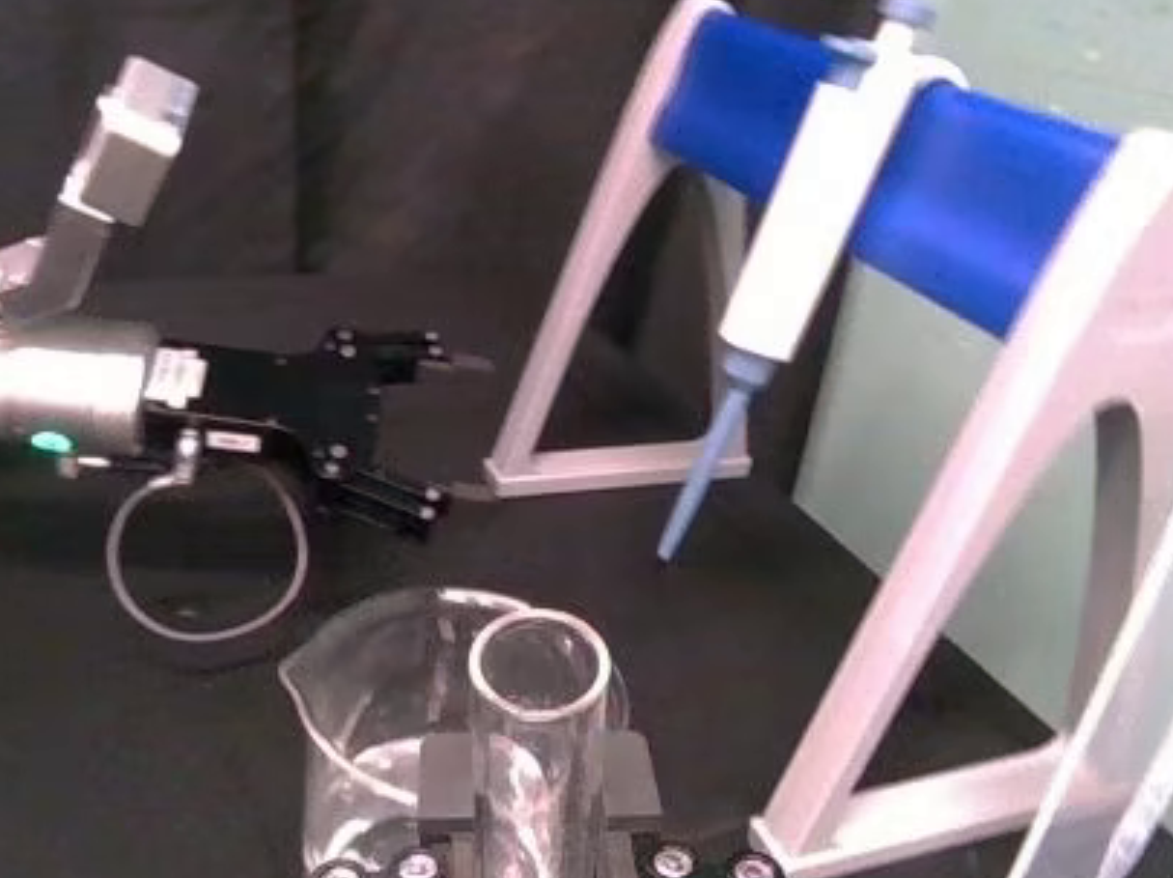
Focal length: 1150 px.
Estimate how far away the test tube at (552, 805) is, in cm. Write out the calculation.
Physical span ≈ 1.6 cm
Opposite edges: (476, 805), (600, 805)
Apparent span = 600 - 476 = 124 px
Depth = focal length · physical span / apparent span = 1150 · 1.6 / 124 = 14.8 cm
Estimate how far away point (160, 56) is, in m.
0.824
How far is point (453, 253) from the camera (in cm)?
97.2
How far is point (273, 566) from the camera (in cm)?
57.4
